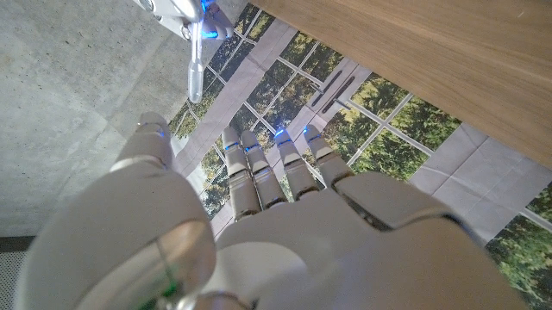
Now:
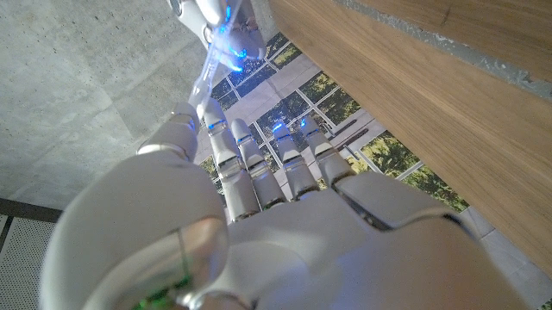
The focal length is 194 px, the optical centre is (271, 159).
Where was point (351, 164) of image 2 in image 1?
[344, 115]
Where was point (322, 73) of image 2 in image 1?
[299, 33]
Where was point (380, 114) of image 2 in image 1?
[363, 57]
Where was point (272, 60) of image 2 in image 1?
[248, 35]
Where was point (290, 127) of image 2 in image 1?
[279, 96]
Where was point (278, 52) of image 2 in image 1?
[251, 24]
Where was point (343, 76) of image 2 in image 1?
[320, 29]
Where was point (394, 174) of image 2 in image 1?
[386, 113]
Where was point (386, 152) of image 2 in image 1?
[376, 94]
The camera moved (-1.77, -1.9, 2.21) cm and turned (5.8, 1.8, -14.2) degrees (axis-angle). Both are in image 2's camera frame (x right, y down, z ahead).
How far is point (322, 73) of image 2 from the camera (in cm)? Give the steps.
Match in image 1: (299, 33)
Lens distortion: small, but non-square pixels can throw off triangulation
Estimated depth ≈ 70.6 cm
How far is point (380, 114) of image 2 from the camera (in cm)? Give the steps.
Match in image 1: (363, 57)
Lens distortion: small, but non-square pixels can throw off triangulation
Estimated depth ≈ 50.7 cm
